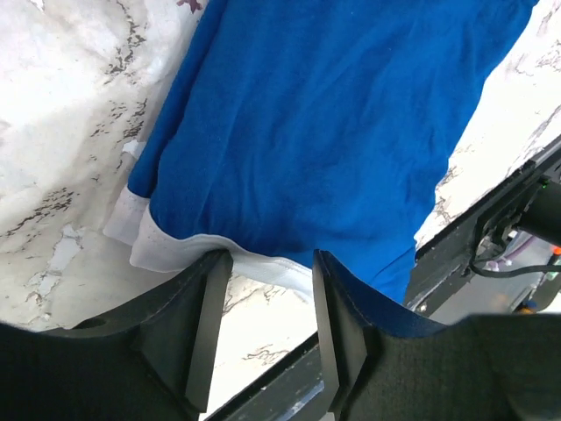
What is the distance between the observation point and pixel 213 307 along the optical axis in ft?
0.41

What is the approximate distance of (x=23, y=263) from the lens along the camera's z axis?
0.10 meters

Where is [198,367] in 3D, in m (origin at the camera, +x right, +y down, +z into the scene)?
(-0.026, 0.047, 0.104)

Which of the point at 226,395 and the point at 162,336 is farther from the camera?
the point at 226,395

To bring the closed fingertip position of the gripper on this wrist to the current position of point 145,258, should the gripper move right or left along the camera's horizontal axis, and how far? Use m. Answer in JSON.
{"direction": "left", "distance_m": 0.044}

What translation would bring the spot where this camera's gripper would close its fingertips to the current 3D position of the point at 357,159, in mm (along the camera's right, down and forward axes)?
(42, -45, 16)

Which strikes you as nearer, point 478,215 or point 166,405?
point 166,405

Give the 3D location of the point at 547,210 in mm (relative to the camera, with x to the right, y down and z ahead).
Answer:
(280, -5, 360)

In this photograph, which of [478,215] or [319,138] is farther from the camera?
[478,215]

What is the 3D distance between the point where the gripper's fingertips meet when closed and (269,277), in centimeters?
1.8

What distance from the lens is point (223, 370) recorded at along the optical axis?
19.8 centimetres

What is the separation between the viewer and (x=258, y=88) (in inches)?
4.75

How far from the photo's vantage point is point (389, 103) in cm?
16.4

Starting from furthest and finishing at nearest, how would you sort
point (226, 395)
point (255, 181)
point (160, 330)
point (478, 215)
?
point (478, 215), point (226, 395), point (255, 181), point (160, 330)

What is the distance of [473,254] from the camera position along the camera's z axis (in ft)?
1.21

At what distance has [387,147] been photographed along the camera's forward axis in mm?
176

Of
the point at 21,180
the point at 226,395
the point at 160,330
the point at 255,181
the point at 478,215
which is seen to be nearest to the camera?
the point at 160,330

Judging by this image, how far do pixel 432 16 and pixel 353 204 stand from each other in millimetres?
93

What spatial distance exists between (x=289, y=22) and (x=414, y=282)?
0.27 meters

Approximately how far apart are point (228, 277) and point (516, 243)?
0.45 m

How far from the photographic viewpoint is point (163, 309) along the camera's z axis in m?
0.08

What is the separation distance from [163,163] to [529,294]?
2.906 feet

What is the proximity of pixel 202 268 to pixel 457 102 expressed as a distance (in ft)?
0.56

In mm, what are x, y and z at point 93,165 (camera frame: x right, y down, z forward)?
(-58, -15, 104)

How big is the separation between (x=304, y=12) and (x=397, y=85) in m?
0.07

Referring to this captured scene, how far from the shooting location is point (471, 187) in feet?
0.96

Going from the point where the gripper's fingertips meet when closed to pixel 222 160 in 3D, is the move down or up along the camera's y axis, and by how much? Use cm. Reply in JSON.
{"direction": "up", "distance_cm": 3.9}
